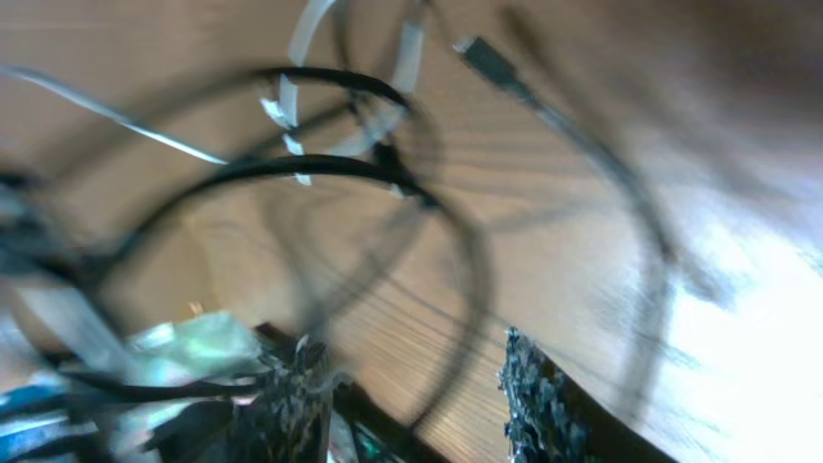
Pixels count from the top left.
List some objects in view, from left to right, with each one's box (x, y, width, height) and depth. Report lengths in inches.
1. white cable: [0, 64, 228, 101], 28.1 in
2. black cable: [82, 67, 346, 224], 25.4 in
3. black cable: [107, 154, 384, 278], 8.6 in
4. crumpled plastic packaging: [129, 311, 132, 75], 36.8 in
5. white cable: [260, 0, 163, 185], 14.0 in
6. black cable: [332, 0, 46, 143], 10.5 in
7. black cable: [455, 37, 220, 225], 7.1 in

